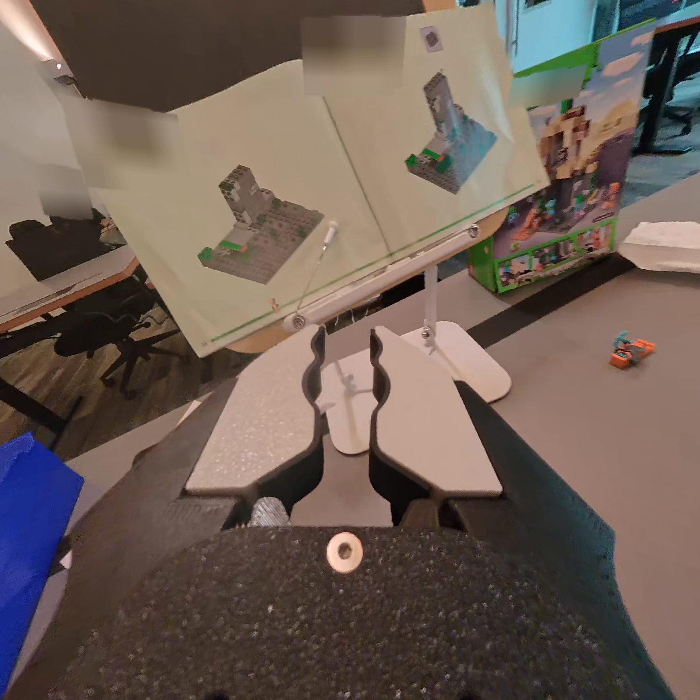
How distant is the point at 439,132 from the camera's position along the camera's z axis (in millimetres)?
269

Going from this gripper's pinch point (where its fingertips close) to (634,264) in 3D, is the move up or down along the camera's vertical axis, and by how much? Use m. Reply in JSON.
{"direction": "up", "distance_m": 0.116}

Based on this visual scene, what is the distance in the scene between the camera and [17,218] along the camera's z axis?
3.161m

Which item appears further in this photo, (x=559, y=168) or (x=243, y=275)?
(x=559, y=168)

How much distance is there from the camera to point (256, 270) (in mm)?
255

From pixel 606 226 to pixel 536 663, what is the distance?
0.581m

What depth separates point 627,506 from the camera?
0.233 metres

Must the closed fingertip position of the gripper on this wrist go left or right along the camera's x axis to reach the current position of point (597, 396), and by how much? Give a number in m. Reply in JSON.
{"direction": "right", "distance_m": 0.258}

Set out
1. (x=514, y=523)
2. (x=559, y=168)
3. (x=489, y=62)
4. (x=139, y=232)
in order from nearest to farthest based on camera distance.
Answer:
(x=514, y=523)
(x=139, y=232)
(x=489, y=62)
(x=559, y=168)

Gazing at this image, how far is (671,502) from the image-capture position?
227 millimetres

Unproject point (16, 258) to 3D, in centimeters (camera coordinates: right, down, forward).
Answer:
(-385.7, -106.0, 339.4)

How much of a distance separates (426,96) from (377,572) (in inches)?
13.55

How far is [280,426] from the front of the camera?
7.7cm

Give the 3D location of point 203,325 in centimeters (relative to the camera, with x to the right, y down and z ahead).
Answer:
(-12.4, -2.1, 24.9)

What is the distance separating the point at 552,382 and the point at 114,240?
427.1 centimetres

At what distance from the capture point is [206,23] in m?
0.222

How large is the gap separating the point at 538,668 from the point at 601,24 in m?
7.108

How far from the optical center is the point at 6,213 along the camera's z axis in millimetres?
3121

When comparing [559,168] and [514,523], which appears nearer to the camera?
[514,523]

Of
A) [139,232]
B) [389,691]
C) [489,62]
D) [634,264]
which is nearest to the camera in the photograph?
[389,691]

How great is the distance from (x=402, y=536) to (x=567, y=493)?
40mm

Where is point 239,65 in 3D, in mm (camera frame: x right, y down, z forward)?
(-87, -224, 231)

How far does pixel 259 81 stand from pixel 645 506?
1.486 ft

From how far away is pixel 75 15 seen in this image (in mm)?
206

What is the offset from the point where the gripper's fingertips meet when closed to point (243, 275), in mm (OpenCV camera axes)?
(-90, -55, 109)

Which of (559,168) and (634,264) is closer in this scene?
(559,168)

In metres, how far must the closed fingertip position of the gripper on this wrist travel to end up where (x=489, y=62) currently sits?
0.322
